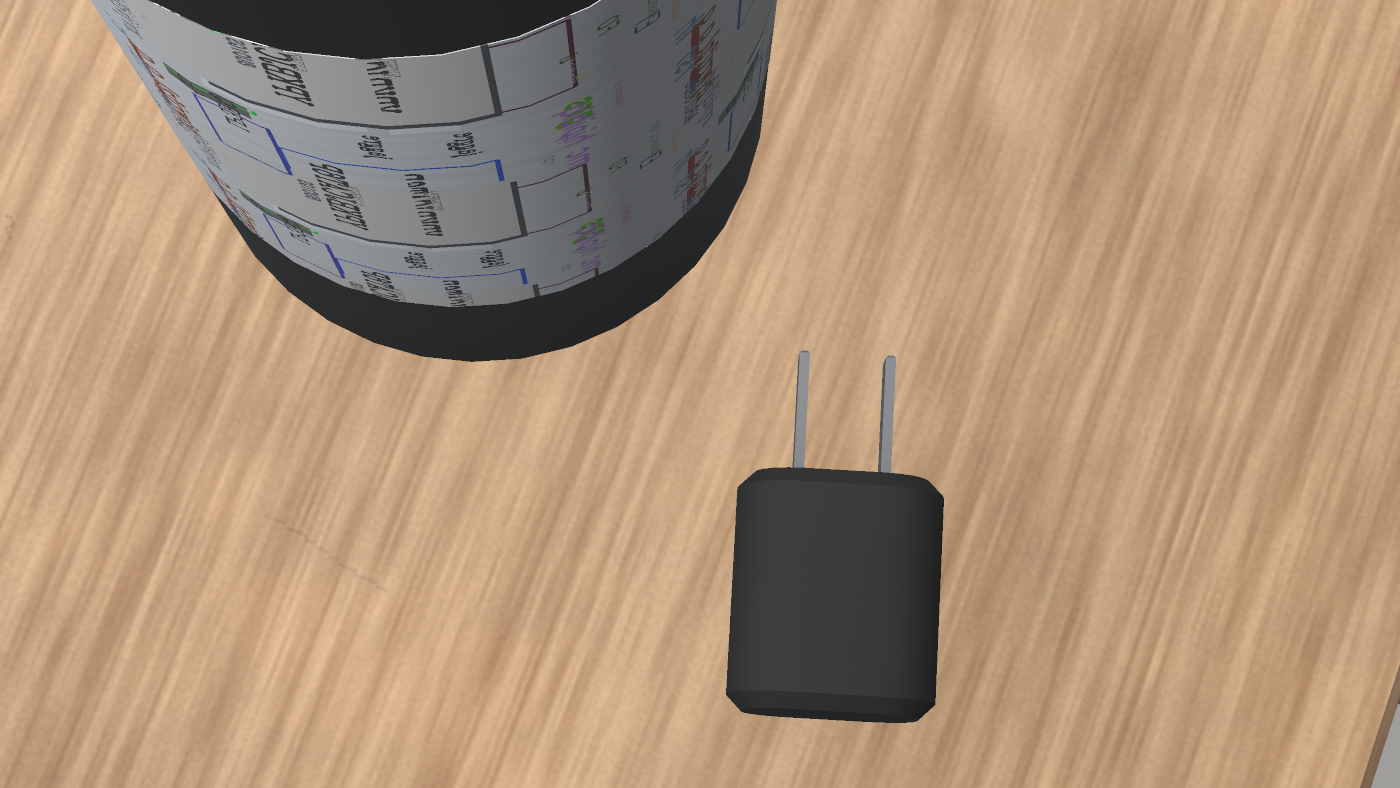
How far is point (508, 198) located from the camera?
1.102 ft

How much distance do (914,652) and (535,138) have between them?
0.392 feet

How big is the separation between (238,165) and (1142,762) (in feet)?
0.55

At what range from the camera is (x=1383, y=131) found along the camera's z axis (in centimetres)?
43.7

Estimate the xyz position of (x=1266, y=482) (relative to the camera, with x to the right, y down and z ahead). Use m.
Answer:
(0.086, 0.013, 0.427)

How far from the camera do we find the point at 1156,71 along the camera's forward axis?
1.440 feet

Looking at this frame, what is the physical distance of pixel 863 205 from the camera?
0.43 meters

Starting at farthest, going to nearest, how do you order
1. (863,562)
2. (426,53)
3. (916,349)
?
1. (916,349)
2. (863,562)
3. (426,53)

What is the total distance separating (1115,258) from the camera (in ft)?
1.42

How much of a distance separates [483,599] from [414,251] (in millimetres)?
81

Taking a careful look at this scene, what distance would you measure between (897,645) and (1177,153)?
9.3 centimetres

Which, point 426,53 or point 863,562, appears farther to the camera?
point 863,562

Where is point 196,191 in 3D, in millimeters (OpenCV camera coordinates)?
(-77, -31, 434)

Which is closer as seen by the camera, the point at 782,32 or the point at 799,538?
the point at 799,538

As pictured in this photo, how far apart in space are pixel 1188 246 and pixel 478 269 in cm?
12.3

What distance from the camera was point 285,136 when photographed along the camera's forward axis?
1.024 ft

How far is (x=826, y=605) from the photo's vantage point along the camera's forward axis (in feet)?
1.31

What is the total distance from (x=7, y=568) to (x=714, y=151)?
0.424 feet

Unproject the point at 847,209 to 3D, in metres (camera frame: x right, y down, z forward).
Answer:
(0.023, -0.028, 0.434)

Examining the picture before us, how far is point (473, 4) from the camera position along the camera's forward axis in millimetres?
265

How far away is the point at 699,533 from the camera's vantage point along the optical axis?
1.394 ft

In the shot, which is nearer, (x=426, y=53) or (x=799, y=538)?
(x=426, y=53)

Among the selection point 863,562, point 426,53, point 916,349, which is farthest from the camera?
point 916,349
